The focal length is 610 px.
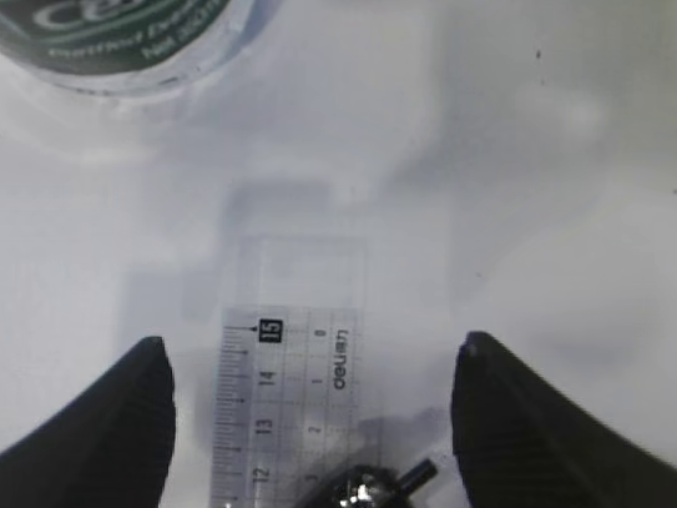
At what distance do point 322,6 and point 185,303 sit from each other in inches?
3.02

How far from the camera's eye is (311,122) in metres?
0.142

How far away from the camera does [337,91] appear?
0.468 ft

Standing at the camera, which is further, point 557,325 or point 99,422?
point 557,325

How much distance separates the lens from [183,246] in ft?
0.463

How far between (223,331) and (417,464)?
0.053 m

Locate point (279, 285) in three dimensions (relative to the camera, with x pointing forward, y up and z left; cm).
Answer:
(14.2, -0.7, 1.4)

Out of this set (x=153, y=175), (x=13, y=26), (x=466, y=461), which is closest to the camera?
(x=13, y=26)

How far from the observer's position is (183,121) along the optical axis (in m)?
0.141

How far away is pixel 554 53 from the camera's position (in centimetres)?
14.5

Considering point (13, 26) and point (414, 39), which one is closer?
point (13, 26)

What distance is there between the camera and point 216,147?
0.464ft

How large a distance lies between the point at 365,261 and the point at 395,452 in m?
0.044

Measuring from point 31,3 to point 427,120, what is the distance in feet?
0.297

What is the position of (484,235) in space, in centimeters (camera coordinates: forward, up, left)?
(14.5, 0.4, -3.4)

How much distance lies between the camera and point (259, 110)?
142mm

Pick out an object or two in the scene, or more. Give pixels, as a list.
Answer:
- clear ruler (287, 413)

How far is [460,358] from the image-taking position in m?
0.116
